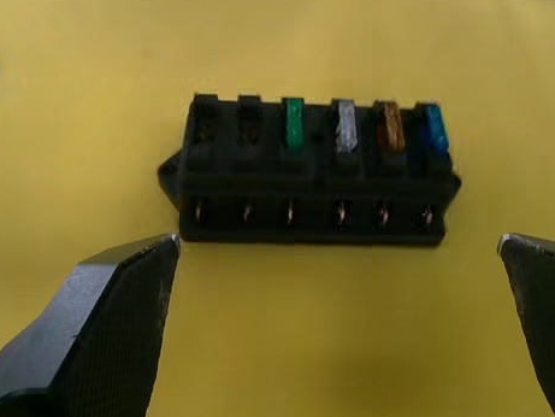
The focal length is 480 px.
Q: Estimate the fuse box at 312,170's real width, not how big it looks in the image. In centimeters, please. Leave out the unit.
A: 4.9
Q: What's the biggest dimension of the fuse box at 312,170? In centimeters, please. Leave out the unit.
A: 10.5
